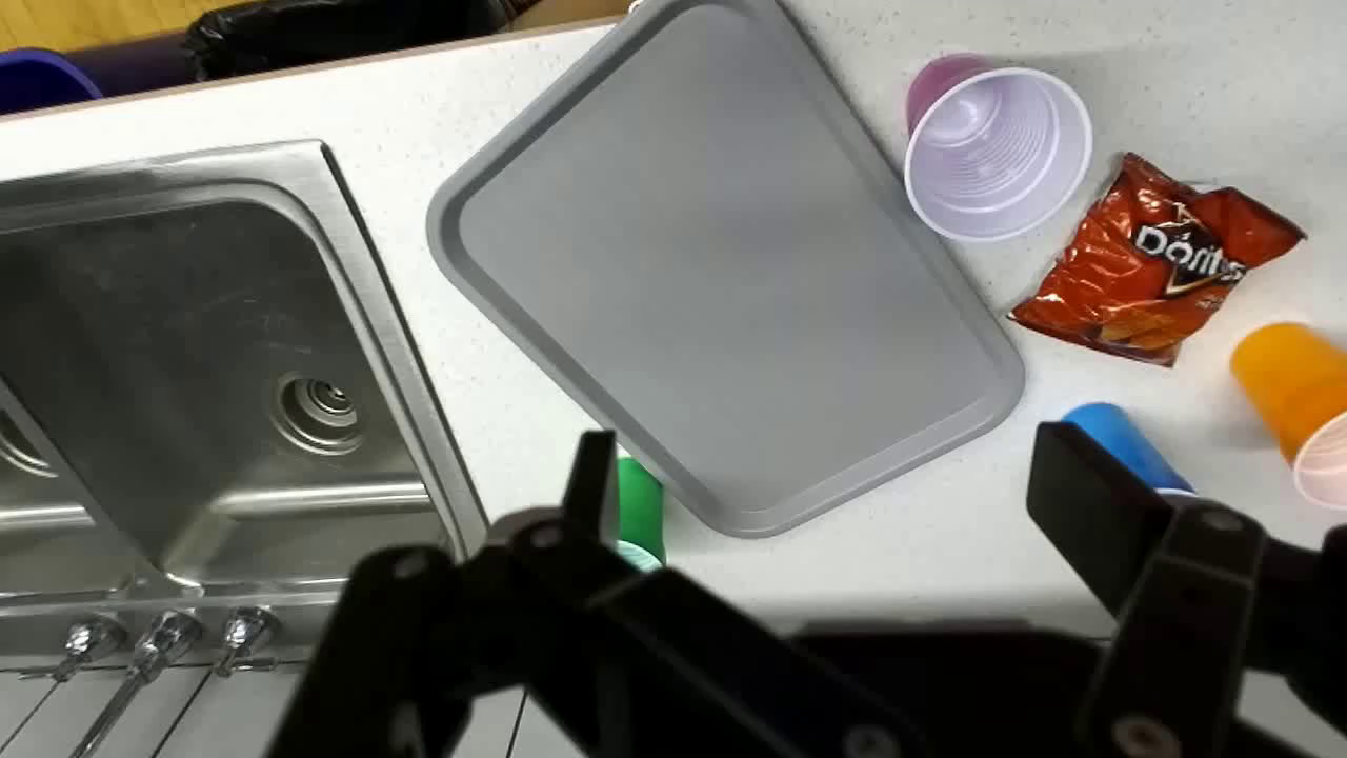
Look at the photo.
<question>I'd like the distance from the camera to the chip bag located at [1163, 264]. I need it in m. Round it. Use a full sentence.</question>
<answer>The estimated depth of the chip bag located at [1163, 264] from the camera is 0.50 m.</answer>
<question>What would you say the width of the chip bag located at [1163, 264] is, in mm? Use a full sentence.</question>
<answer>A gripper closing on the chip bag located at [1163, 264] needs an opening of about 104 mm.</answer>
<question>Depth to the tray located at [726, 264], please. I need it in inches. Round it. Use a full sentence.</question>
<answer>The range from the camera to the tray located at [726, 264] is 22 in.</answer>
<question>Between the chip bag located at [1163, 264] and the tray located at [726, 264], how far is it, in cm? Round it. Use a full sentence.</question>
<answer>The estimated distance from the chip bag located at [1163, 264] to the tray located at [726, 264] is 29 cm.</answer>
